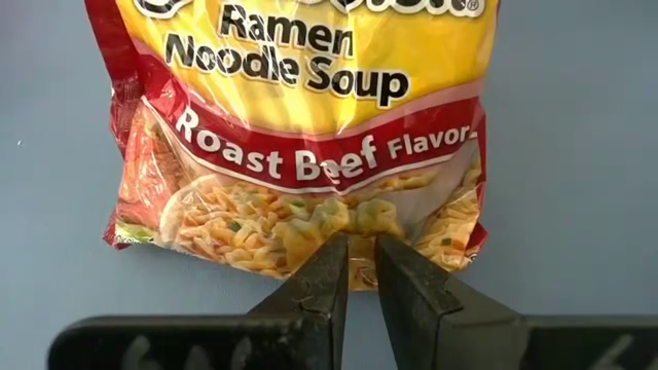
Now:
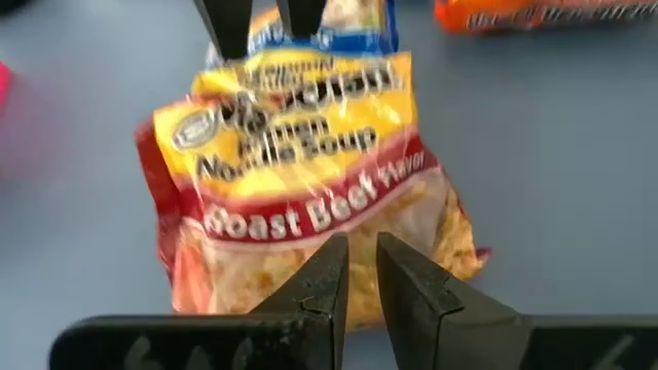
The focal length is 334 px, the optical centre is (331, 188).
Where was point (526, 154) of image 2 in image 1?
[550, 70]
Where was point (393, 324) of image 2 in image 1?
on the gripper
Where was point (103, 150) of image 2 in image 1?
[46, 15]
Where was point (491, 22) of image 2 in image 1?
out of view
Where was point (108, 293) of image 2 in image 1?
[52, 180]
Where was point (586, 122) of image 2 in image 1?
[626, 40]
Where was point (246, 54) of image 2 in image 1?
out of view
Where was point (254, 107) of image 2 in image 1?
out of view
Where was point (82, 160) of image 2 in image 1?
[19, 25]
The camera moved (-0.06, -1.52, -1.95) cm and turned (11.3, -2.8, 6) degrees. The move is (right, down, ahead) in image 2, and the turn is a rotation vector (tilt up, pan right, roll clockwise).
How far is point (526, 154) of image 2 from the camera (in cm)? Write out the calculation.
Same point in image 1: (550, 70)
Lens distortion: small
Corrected for the turn = (550, 70) rotated by (-11.3, 2.8, -6) degrees = (551, 115)
Parallax in y = 115 - 154 = -39 px
Pixels from centre = 115 - 188 = -73 px
Depth = (focal length * move down - pixels from centre * move ahead) / parallax = (334 * (-1.52) - (-73) * (-1.95)) / (-39) = (-507.68 - 142.35) / (-39) = -650.03 / (-39) = 16.7 cm
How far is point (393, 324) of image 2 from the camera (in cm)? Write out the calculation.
Same point in image 1: it moves with the camera, so can't triangulate
Depth by eye ≈ 8.6 cm
